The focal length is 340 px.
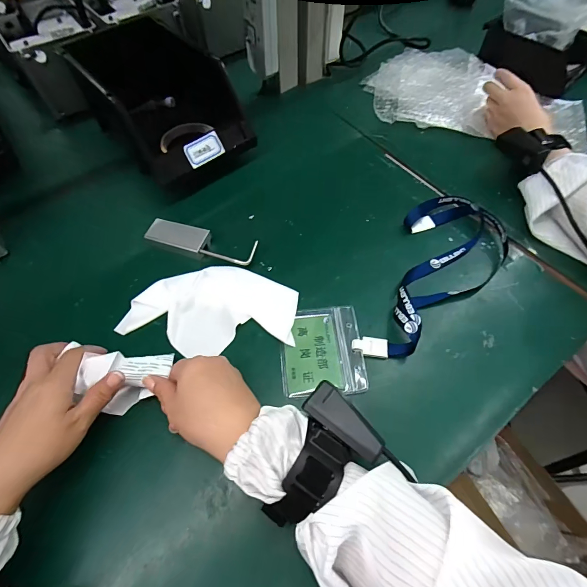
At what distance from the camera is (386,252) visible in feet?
1.43

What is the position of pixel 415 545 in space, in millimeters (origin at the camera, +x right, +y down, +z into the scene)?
(77, 159, 215)

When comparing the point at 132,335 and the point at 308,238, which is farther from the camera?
the point at 308,238

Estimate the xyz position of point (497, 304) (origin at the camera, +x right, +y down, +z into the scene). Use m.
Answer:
(0.234, 0.013, 0.392)

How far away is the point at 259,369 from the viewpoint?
1.189 ft

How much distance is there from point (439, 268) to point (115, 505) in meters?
0.42

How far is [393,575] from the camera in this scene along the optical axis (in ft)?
0.69

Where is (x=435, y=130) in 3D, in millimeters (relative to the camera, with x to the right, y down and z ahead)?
(231, -264, 553)

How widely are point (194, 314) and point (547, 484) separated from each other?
2.679 ft

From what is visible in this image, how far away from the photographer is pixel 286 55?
55.8 centimetres

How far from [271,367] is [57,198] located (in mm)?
409

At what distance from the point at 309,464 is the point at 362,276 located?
0.24 metres

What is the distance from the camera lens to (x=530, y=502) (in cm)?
73.4

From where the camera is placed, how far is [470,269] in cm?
41.3

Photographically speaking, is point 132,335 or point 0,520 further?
point 132,335

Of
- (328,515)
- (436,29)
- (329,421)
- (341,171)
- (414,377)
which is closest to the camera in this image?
(328,515)

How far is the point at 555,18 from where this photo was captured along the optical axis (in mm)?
559

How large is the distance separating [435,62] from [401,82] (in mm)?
99

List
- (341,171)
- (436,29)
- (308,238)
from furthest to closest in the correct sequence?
(436,29) > (341,171) > (308,238)

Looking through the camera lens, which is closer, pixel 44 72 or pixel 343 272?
pixel 343 272

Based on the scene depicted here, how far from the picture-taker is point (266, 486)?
237 mm

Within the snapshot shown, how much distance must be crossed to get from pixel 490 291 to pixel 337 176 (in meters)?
0.26

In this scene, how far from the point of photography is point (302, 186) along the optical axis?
501 mm
